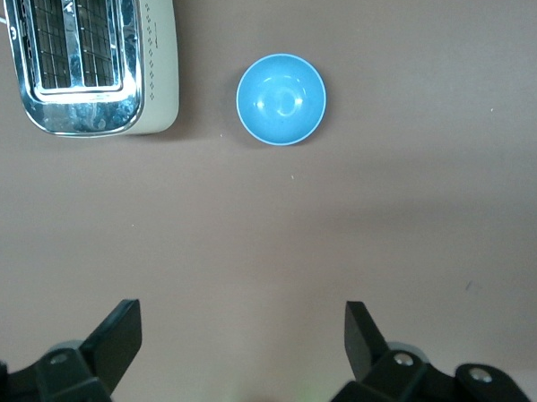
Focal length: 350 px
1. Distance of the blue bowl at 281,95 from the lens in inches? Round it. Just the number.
22
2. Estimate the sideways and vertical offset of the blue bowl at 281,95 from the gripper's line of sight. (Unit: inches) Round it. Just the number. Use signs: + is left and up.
-1, 7
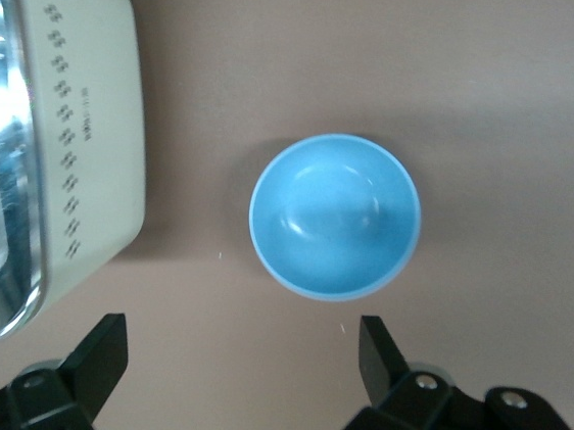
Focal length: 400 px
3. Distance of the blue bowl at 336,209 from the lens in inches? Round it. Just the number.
14
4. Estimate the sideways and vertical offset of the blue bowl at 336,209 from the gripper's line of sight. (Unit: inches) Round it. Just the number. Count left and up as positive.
-3, 1
